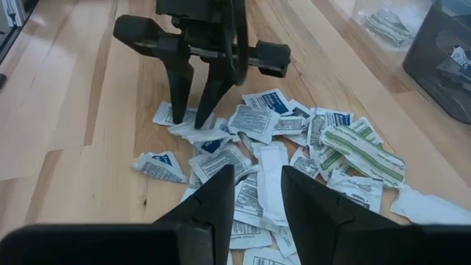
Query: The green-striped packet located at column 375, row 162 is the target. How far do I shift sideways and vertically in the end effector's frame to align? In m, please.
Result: right 0.123 m / down 0.049 m
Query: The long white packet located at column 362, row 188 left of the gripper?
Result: no
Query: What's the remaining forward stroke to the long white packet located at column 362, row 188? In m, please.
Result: 0.085 m
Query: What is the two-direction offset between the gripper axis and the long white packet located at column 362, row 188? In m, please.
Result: right 0.102 m / down 0.064 m
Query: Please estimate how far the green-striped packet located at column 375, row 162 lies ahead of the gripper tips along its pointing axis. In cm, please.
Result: 10.6 cm
